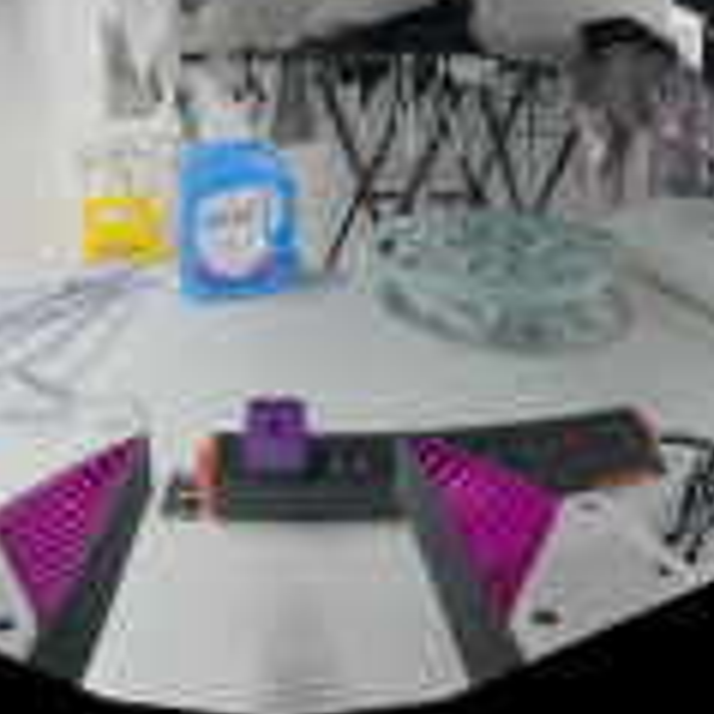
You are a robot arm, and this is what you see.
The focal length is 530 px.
A string stretched from point (21, 165) to point (111, 249) would measure five hundred twenty-nine millimetres.
In this image, the depth of point (225, 285) is roughly six hundred six millimetres.
The straight-line distance between point (393, 429) and point (621, 453) is one hundred eighty-five millimetres.
From the look of it, point (111, 249) is one thousand four hundred sixty-nine millimetres from the camera.
